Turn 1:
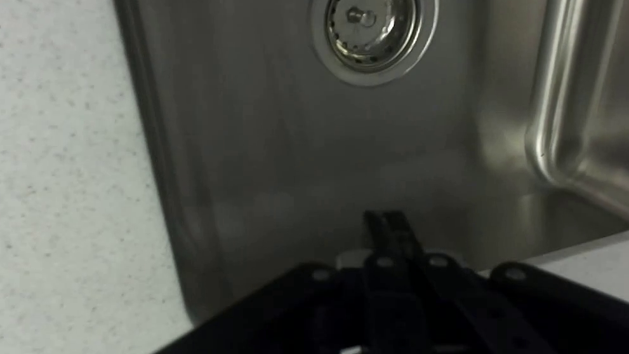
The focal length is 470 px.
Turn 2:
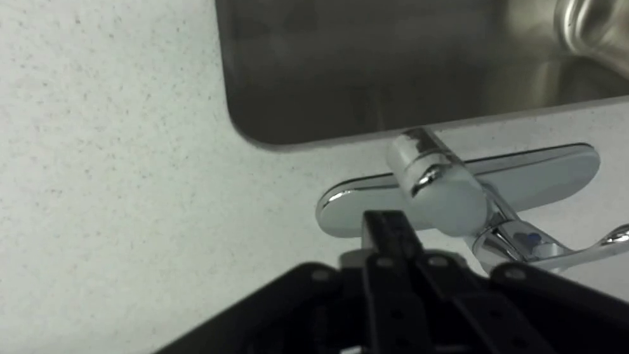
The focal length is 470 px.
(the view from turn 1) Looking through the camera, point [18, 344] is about 24.4 cm away.
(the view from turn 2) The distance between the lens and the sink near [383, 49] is 44.6 cm.
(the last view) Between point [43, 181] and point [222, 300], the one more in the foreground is point [43, 181].
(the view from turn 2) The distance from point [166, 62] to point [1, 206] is 15.0 cm.
